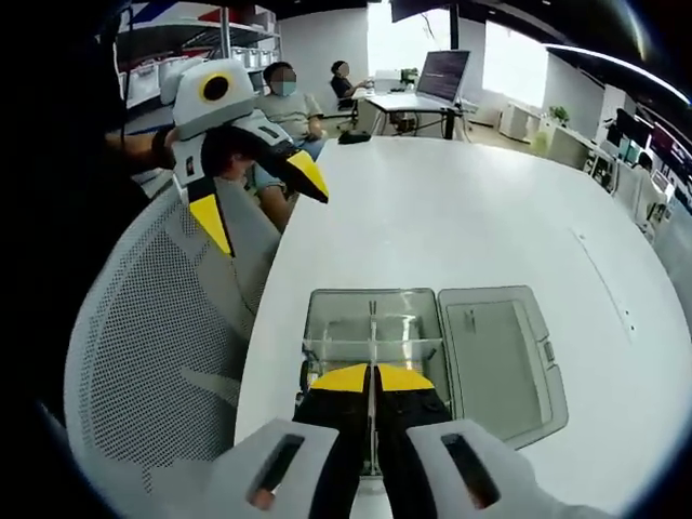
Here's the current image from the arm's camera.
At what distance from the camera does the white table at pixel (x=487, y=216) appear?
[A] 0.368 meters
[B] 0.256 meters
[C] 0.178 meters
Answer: A
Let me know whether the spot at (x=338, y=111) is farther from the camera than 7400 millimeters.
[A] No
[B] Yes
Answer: A
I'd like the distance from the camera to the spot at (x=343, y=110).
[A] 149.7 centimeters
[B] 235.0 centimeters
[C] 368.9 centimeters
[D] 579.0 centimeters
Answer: C
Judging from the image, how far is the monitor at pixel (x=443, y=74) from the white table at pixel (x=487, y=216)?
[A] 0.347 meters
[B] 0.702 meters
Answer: B
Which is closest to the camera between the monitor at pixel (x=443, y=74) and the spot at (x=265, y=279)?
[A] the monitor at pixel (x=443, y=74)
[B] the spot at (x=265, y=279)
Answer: B
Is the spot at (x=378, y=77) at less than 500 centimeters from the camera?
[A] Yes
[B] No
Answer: A
